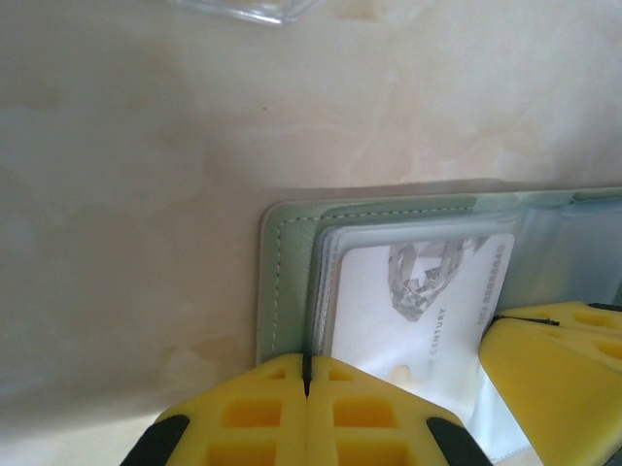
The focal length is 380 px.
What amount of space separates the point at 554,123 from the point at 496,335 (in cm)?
6.3

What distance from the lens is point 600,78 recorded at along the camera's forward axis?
4.23 inches

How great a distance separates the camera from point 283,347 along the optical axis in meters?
0.09

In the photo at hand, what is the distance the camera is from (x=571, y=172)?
0.392 feet

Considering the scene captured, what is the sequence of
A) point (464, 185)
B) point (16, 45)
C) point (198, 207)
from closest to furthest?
point (16, 45) → point (198, 207) → point (464, 185)

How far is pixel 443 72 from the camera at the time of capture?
0.276ft

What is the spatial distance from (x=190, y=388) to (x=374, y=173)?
0.07 metres

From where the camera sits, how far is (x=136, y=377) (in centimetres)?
8.1

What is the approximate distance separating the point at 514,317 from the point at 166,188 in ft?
0.35

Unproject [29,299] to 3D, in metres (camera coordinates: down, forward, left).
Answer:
(0.011, 0.066, 0.048)

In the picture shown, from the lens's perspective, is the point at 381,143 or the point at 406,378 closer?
the point at 381,143

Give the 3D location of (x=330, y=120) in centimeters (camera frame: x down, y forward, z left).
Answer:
(-2.3, 7.7, -0.5)

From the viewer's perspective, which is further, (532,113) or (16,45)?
(532,113)

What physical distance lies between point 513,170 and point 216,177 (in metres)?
0.08

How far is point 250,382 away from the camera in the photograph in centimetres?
7.6

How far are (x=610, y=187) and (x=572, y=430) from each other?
0.282 ft

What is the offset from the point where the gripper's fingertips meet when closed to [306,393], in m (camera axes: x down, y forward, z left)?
(-0.004, -0.022, 0.000)

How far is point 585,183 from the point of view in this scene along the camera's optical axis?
125 millimetres

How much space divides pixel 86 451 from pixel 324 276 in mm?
65

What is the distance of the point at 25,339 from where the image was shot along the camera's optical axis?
0.07m

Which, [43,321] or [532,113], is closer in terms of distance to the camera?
[43,321]

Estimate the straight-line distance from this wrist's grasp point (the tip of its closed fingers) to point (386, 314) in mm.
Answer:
25

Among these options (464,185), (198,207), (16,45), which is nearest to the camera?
(16,45)

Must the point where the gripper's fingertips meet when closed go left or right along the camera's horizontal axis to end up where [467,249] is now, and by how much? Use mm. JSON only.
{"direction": "right", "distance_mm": 42}

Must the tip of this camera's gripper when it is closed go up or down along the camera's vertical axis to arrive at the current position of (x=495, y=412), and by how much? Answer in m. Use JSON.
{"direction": "down", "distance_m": 0.029}

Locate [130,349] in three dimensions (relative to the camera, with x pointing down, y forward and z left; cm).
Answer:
(2.3, 7.8, 3.6)

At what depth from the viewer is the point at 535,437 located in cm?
9.7
